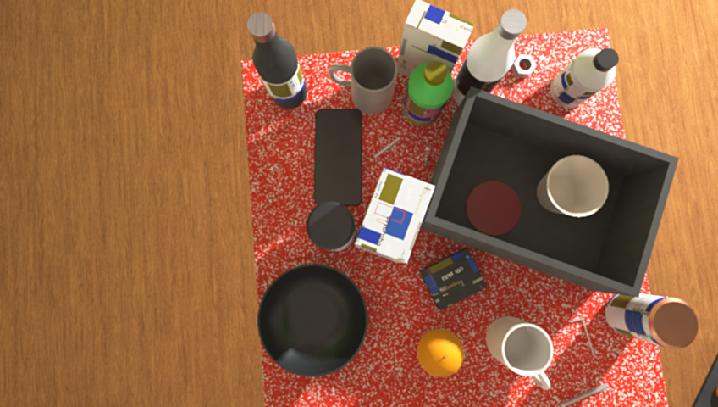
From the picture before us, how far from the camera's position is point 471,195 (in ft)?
2.513

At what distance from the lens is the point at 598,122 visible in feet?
2.579

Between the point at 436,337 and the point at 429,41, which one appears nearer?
the point at 429,41

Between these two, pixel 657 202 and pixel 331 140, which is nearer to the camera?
pixel 657 202

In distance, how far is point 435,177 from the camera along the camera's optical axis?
71.3 centimetres

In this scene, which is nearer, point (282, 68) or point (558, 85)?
point (282, 68)

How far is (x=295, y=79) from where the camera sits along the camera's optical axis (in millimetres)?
689

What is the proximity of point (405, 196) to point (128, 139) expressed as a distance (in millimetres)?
1432

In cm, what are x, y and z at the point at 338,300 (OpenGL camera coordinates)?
(-3.2, -15.2, -75.0)

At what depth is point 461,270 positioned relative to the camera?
73.1 centimetres

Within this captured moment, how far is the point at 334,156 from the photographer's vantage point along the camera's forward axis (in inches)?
30.42

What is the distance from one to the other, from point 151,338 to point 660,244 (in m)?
1.780

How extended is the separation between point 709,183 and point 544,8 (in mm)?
851

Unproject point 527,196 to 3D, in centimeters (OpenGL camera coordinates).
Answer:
(27.0, 1.2, -77.0)

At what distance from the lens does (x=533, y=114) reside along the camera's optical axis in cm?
66.5

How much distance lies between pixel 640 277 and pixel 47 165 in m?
1.836

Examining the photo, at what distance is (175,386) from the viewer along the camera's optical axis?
5.293 feet
